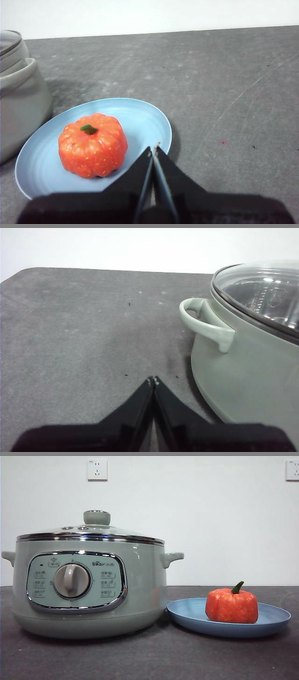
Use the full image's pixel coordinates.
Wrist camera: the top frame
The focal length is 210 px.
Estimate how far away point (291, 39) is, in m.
0.541
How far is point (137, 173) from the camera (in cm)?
9.3
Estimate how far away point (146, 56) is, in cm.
57.4
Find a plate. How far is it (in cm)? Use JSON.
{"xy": [140, 117], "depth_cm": 33.6}
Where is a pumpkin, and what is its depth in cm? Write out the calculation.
Pixel: (92, 145)
Opposite edges: (59, 155), (125, 138)
Size in pixels = sqrt((125 - 59)^2 + (155 - 138)^2) = 68 px
Physical size: about 7.5 cm
Depth = focal length * physical size / size in pixels = 210 * 7.5 / 68 = 23.2 cm
